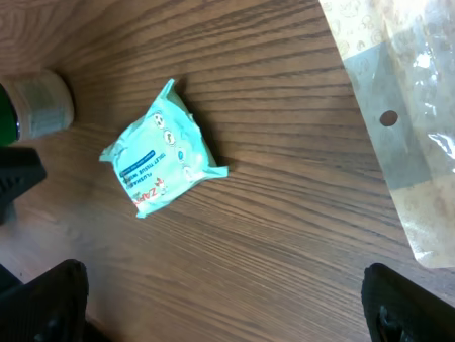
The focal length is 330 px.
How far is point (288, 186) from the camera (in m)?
0.22
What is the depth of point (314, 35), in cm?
17.9
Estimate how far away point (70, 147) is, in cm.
39.3
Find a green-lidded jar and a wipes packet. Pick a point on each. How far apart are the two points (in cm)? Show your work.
Green-lidded jar: pixel (15, 107), depth ~ 30.4 cm
Wipes packet: pixel (159, 155), depth ~ 25.0 cm
Offset across the image ~ 15.4 cm
Depth offset = 30.4 - 25.0 = 5.4 cm
Total distance = sqrt(offset across the image**2 + depth offset**2) = sqrt(15.4**2 + 5.4**2) = 16.3 cm
